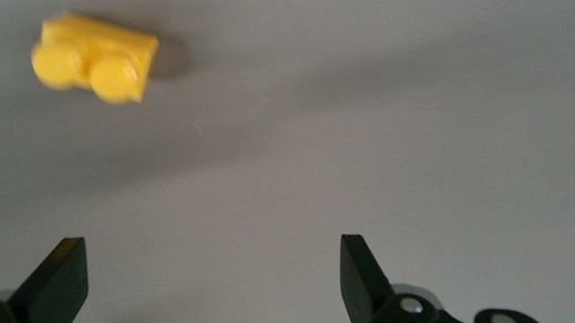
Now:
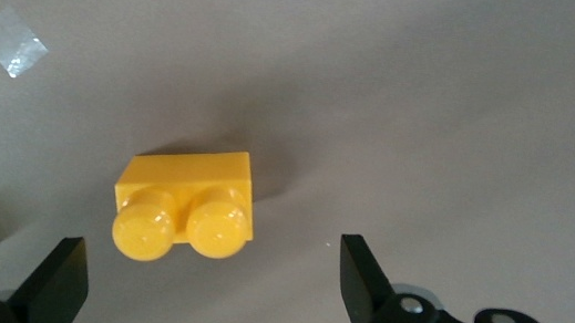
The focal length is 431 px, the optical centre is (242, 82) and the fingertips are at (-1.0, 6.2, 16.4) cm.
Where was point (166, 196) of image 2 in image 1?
[82, 43]
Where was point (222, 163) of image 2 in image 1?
[133, 37]
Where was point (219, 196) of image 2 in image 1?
[123, 57]
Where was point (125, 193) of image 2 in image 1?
[52, 35]
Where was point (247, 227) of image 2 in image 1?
[136, 85]
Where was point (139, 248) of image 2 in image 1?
[49, 72]
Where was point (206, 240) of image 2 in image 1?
[102, 82]
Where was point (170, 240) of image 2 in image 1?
[74, 73]
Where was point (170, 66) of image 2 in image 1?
out of view
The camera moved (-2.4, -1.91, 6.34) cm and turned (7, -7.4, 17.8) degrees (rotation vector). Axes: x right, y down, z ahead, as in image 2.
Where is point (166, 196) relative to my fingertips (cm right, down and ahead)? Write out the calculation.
In image 1: (82, 43)
Lens distortion: small
Without the rotation = (82, 43) rotated by (-7, 7.4, -17.8) degrees = (146, 136)
Shift in y = 136 - 196 = -60 px
Pixels from centre = 136 - 82 = 54 px
Depth = (focal length * move down - pixels from centre * move ahead) / shift = (431 * (-1.91) - 54 * 6.34) / (-60) = (-823.21 - 342.36) / (-60) = -1165.57 / (-60) = 19.4 cm
Right of the camera = (x - centre x) * depth / focal length = (166 - 242) * 19.4 / 431 = -3.4 cm
Down from the camera = (y - centre y) * depth / focal length = (196 - 82) * 19.4 / 431 = 5.1 cm
From the fingertips = (right, down, depth) - fingertips = (-3.4, 5.1, 19.4) - (-1.0, 6.2, 16.4) = (-2.4, -1.1, 3.0) cm
If I closed now, would that point be between the fingertips? no
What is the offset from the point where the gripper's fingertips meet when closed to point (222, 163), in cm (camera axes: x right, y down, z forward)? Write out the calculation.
In image 1: (133, 37)
Lens distortion: small
Without the rotation = (133, 37) rotated by (-7, 7.4, -17.8) degrees = (190, 116)
Shift in y = 116 - 163 = -47 px
Pixels from centre = 116 - 82 = 34 px
Depth = (focal length * move down - pixels from centre * move ahead) / shift = (431 * (-1.91) - 34 * 6.34) / (-47) = (-823.21 - 215.56) / (-47) = -1038.77 / (-47) = 22.1 cm
Right of the camera = (x - centre x) * depth / focal length = (222 - 242) * 22.1 / 431 = -1.0 cm
Down from the camera = (y - centre y) * depth / focal length = (163 - 82) * 22.1 / 431 = 4.2 cm
From the fingertips = (right, down, depth) - fingertips = (-1.0, 4.2, 22.1) - (-1.0, 6.2, 16.4) = (0.0, -2.0, 5.7) cm
If I closed now, would that point be between the fingertips? no
